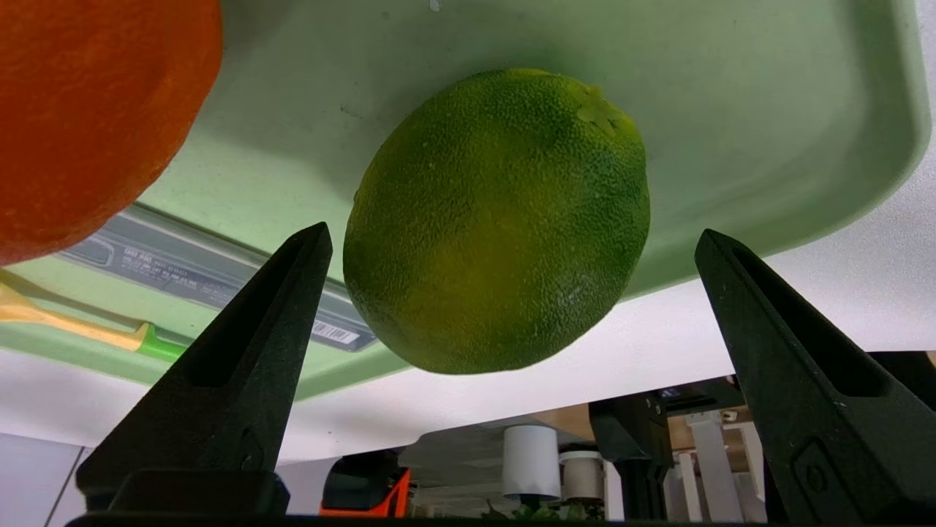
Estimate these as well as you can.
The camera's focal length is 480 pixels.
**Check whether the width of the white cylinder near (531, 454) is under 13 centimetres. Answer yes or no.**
no

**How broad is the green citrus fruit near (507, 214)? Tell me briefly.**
6.9 centimetres wide.

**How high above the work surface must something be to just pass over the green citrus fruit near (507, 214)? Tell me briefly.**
It reaches 6.2 centimetres.

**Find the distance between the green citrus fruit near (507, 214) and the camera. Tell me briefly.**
It's 8.2 centimetres away.

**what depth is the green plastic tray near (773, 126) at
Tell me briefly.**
Looks like 12.0 centimetres.

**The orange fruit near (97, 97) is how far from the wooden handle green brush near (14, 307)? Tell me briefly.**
The distance is about 23.0 centimetres.

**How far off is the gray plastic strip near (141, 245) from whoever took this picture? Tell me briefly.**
Its depth is about 16.2 centimetres.

